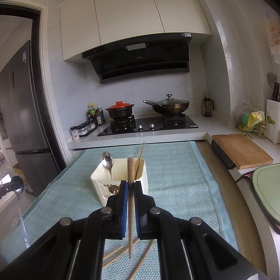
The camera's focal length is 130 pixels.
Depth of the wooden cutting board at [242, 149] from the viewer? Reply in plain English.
The camera is 470 mm from the wooden cutting board at [242, 149].
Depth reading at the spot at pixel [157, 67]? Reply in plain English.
Estimated at 1107 mm.
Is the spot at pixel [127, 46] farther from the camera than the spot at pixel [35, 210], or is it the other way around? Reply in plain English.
The spot at pixel [127, 46] is the farther one.
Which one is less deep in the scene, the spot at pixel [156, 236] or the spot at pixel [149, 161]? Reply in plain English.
That's the spot at pixel [156, 236].
